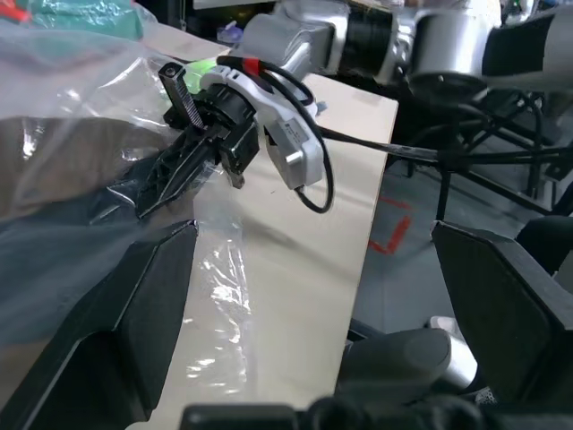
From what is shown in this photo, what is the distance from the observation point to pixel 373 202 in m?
0.434

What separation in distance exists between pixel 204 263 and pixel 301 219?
12.3 centimetres

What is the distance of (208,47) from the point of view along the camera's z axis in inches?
28.49

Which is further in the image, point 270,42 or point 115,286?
point 270,42

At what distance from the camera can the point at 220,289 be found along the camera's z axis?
0.292 meters

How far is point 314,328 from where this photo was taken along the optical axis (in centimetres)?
28.8

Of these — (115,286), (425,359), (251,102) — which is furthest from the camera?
(425,359)

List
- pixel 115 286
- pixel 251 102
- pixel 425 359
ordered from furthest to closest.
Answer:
pixel 425 359
pixel 251 102
pixel 115 286

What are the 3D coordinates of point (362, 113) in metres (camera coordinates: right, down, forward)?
(0.138, -0.188, 0.630)

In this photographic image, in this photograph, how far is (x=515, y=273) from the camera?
0.221 feet

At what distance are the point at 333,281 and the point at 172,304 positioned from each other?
0.856 feet

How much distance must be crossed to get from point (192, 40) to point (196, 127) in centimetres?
58.0

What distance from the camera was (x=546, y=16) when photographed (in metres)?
0.267

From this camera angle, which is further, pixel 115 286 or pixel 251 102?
pixel 251 102

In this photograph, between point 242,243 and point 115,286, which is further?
point 242,243

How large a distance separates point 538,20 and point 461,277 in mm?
293

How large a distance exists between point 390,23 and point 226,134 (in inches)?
6.99

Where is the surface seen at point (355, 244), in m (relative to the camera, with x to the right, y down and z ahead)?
(0.075, 0.028, 0.373)

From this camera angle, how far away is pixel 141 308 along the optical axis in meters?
0.065

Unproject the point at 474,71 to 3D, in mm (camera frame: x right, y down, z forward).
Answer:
(160, -124, 293)

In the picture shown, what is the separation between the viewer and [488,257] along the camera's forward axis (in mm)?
75

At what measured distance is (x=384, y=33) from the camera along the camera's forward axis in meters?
0.300

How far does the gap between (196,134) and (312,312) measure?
0.171 meters
